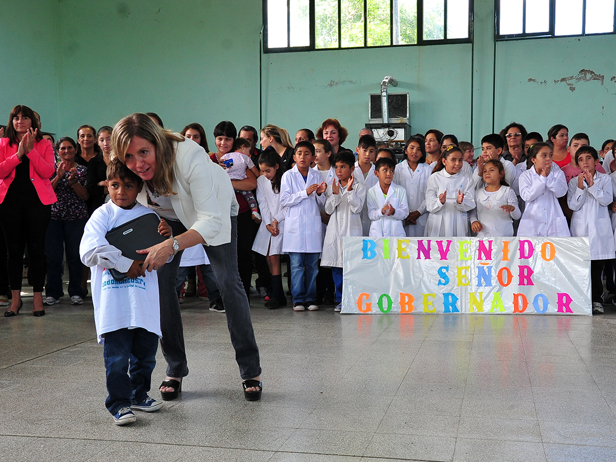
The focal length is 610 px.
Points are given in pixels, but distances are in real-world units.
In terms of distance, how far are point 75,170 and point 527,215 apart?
4.32 meters

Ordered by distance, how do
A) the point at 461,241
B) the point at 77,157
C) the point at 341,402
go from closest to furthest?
the point at 341,402 → the point at 461,241 → the point at 77,157

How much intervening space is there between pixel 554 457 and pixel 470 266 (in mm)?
3242

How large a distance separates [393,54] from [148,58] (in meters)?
4.83

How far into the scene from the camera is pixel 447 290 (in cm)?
528

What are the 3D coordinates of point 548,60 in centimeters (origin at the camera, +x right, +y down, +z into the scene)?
(420, -298, 1062)

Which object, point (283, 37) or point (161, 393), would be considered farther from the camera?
point (283, 37)

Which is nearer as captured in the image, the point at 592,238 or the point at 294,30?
the point at 592,238

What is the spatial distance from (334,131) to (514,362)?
378 cm

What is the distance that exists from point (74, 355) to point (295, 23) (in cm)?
923

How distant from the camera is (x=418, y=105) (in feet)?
36.8

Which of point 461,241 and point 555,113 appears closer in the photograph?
point 461,241

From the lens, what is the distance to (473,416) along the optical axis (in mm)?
2586

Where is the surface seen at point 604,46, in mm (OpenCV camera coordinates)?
(5071, -3160, 10393)

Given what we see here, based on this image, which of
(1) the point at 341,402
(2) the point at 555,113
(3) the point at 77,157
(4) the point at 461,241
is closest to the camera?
(1) the point at 341,402

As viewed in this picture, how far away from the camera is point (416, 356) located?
368 cm

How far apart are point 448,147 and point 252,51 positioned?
6729mm

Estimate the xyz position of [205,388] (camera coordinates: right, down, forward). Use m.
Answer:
(-0.51, 0.79, 3.07)

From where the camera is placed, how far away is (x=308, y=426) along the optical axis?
249cm

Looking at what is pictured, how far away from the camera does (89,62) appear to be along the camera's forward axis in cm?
1251

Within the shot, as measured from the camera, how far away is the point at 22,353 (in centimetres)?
393

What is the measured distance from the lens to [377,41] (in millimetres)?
11304

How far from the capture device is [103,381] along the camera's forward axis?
10.5ft
